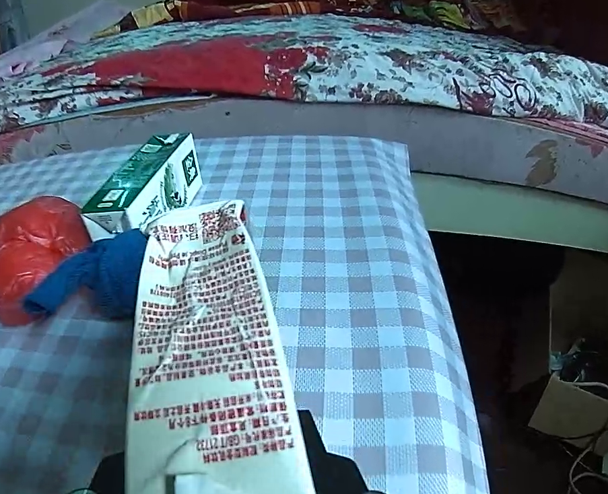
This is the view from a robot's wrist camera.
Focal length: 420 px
Prompt: Where along the depth axis is the crumpled carton at pixel (207, 365), counting from the camera?
Response: 3.5 inches

Prompt: What is the depth value of the spot at (254, 206)?
Response: 13.2 inches

Prompt: Measure the straight-line distance from the crumpled carton at pixel (207, 365) to the checked table at pixel (355, 291).
Response: 6.8 inches

Prompt: how far away is the checked table at pixel (355, 291) from the camera in this shot
Response: 9.9 inches

Prompt: Find the depth of the spot at (409, 181).
Response: 16.6 inches

Prompt: Of the spot at (116, 317) and the spot at (534, 448), which sits deeper in the scene?
Response: the spot at (534, 448)

